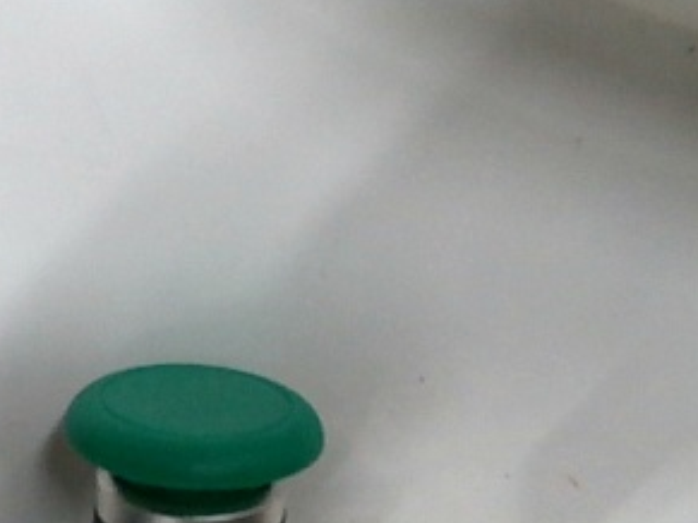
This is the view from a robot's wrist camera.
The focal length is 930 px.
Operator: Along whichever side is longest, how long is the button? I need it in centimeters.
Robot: 4.0 centimeters
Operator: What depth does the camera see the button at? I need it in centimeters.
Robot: 13.9 centimeters
